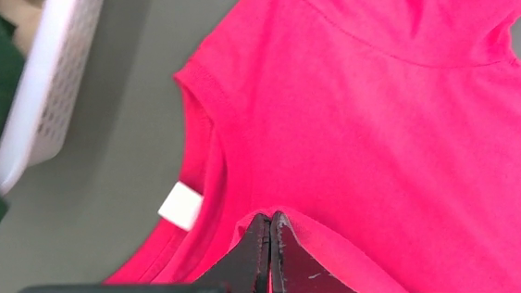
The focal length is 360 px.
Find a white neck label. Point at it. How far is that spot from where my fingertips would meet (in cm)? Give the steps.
Where the fingertips would meet: at (270, 223), depth ≈ 14.9 cm
White neck label: at (180, 204), depth ≈ 25.5 cm
Ahead = object depth - fingertip depth = 25.5 - 14.9 = 10.6 cm
Right of the fingertips ≈ -6.3 cm
Down from the fingertips ≈ 0.0 cm
Total distance = sqrt(ahead^2 + right^2 + down^2) = sqrt(10.6^2 + (-6.3)^2 + 0.0^2) = 12.3 cm
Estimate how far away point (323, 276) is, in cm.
8.4
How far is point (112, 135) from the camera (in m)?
0.27
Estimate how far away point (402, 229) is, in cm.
27.5
